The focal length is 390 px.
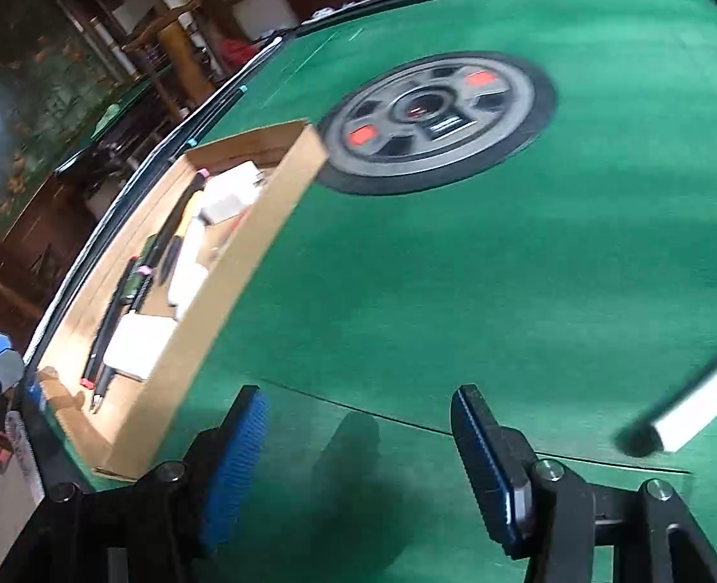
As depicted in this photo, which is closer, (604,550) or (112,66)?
(604,550)

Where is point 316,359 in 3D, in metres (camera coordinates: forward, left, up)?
(0.215, 0.023, -0.038)

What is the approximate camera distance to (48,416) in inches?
12.24

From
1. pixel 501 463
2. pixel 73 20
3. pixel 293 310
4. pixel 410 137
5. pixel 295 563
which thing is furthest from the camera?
pixel 73 20

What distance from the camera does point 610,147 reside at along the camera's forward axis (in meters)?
0.21

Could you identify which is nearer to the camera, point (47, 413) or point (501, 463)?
point (501, 463)

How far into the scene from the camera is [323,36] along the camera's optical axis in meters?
0.62

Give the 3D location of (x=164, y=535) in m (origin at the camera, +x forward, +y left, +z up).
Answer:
(0.054, 0.035, -0.043)

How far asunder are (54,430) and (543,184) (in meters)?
0.48

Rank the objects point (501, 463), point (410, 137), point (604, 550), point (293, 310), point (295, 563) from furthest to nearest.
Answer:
point (410, 137), point (293, 310), point (295, 563), point (604, 550), point (501, 463)

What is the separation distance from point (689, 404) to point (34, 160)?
353.9 centimetres

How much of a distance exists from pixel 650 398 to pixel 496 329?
8.2cm

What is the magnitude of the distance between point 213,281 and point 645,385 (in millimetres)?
250

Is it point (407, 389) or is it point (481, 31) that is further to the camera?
point (481, 31)

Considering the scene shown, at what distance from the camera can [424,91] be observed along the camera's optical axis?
1.107ft

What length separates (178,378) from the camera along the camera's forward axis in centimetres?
23.2

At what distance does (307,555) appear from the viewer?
15.2 cm

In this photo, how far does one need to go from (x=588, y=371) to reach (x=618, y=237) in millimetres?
80

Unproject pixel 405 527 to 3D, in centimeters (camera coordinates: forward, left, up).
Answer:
(14.5, -2.0, -10.0)

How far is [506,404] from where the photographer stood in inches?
6.23

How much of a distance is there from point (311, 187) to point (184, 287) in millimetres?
132

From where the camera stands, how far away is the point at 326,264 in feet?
0.84

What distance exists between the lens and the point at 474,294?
7.75 inches
